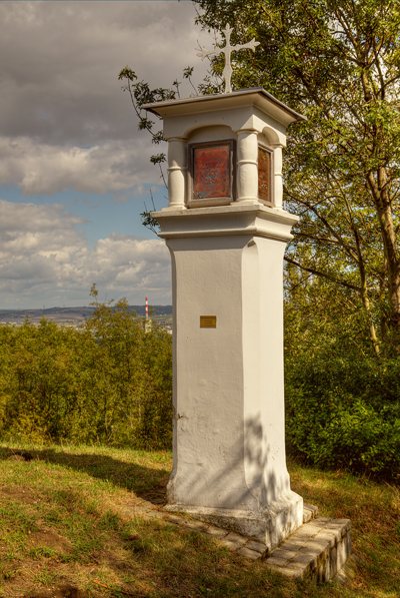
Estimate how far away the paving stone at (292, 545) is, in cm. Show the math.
Endpoints: (280, 545), (301, 545)
True size ≈ 21.0 cm
Apparent size = 301 - 280 = 21 px
Focal length ≈ 630 px
Depth = focal length * true size / apparent size = 630 * 21.0 / 21 = 630.0 cm
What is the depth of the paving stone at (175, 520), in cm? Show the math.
Endpoints: (166, 515), (182, 525)
True size ≈ 17.6 cm
Apparent size = sqrt((182 - 166)^2 + (525 - 515)^2) = 19 px
Depth = focal length * true size / apparent size = 630 * 17.6 / 19 = 583.6 cm
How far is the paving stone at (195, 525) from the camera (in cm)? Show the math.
Endpoints: (183, 522), (208, 527)
True size ≈ 24.6 cm
Apparent size = sqrt((208 - 183)^2 + (527 - 522)^2) = 25 px
Depth = focal length * true size / apparent size = 630 * 24.6 / 25 = 619.9 cm
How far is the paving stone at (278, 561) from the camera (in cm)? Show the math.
Endpoints: (266, 560), (288, 562)
True size ≈ 20.0 cm
Apparent size = sqrt((288 - 266)^2 + (562 - 560)^2) = 22 px
Depth = focal length * true size / apparent size = 630 * 20.0 / 22 = 572.7 cm
